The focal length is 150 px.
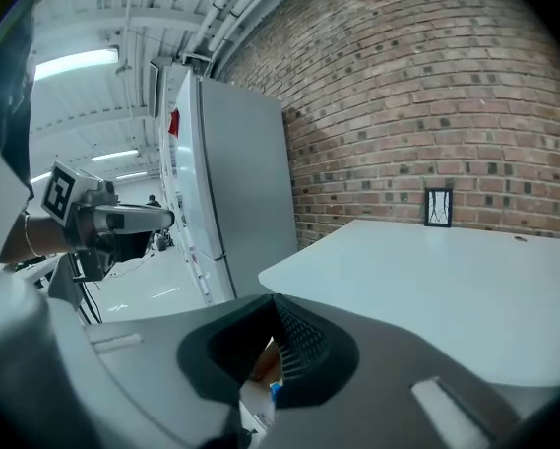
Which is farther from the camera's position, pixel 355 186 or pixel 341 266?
pixel 355 186

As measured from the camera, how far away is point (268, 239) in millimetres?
807

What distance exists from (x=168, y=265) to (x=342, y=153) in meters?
2.972

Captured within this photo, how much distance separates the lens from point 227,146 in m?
0.590

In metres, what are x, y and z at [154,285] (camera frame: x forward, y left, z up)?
(1.614, 1.755, -0.858)

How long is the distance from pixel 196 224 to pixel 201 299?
113.2 cm

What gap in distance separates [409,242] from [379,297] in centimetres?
29.1

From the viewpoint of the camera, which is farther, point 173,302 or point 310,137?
point 173,302

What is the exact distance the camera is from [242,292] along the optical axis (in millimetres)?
712

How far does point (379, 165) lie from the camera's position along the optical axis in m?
0.574

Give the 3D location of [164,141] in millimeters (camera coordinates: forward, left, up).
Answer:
(781, 788, 573)

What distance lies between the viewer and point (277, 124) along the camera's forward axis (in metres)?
0.779

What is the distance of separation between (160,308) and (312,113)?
216.2 centimetres

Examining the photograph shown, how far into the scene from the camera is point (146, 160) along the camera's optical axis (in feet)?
12.322

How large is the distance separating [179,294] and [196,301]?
307 mm

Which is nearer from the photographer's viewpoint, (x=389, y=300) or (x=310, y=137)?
(x=389, y=300)

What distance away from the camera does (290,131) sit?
863 millimetres

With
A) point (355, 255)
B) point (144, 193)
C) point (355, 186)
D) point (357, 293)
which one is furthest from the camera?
point (144, 193)

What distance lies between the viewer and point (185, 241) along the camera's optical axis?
102.8cm

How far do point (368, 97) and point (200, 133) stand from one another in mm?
756

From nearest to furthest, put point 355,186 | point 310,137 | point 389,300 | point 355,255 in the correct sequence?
point 389,300
point 355,255
point 355,186
point 310,137

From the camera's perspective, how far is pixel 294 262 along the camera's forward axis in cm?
39.9

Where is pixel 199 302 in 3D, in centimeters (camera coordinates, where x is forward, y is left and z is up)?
(131.5, 82.6, -81.2)
